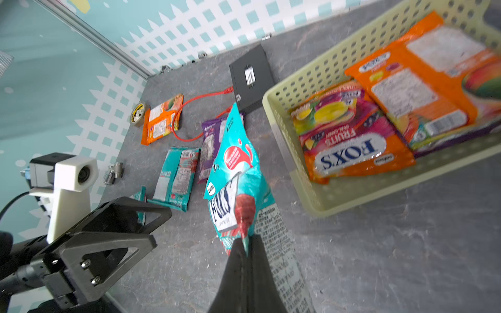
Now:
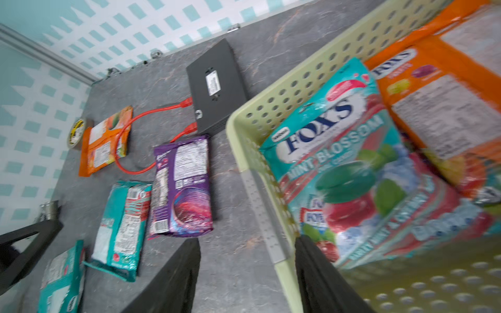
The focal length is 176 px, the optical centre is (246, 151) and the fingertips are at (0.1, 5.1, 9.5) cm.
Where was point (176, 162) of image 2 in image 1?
[220, 130]
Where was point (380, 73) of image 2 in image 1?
[366, 68]
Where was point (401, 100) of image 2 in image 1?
[377, 84]
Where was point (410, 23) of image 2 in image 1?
[389, 37]
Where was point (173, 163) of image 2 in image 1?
[218, 131]
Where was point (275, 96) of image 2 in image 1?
[296, 81]
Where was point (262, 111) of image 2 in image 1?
[286, 91]
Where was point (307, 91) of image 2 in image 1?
[317, 80]
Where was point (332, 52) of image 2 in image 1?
[334, 53]
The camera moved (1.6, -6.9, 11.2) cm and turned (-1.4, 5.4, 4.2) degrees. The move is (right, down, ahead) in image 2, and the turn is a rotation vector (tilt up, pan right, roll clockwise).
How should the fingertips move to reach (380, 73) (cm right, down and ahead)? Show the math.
Match in image 1: (366, 68)
Lens distortion: small
With the camera's turn undone = (366, 68) rotated by (1.4, -5.4, -4.2) degrees = (338, 60)
Disparity in x = 338 − 380 = -42 px
Pixels from centre = 338 − 246 = 92 px
Depth = (focal length × move right − pixels from centre × move ahead) / disparity = (176 × 1.6 − 92 × 11.2) / (-42) = (281.6 − 1030.4) / (-42) = -748.8 / (-42) = 17.8 cm
Right of the camera ≈ 13.7 cm
Down from the camera ≈ -7.4 cm
Offset = (right, down, depth) − fingertips = (13.7, -7.4, 17.8) − (0.1, 5.1, 9.5) = (13.6, -12.5, 8.3) cm
Between the fingers? no
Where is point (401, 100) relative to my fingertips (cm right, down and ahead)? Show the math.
Match in image 1: (377, 84)
Lens distortion: small
With the camera's turn undone = (377, 84) rotated by (1.4, -5.4, -4.2) degrees = (349, 75)
Disparity in x = 349 − 401 = -52 px
Pixels from centre = 349 − 246 = 103 px
Depth = (focal length × move right − pixels from centre × move ahead) / disparity = (176 × 1.6 − 103 × 11.2) / (-52) = (281.6 − 1153.6) / (-52) = -872 / (-52) = 16.8 cm
Right of the camera ≈ 14.9 cm
Down from the camera ≈ -4.5 cm
Offset = (right, down, depth) − fingertips = (14.9, -4.5, 16.8) − (0.1, 5.1, 9.5) = (14.8, -9.6, 7.3) cm
Between the fingers? no
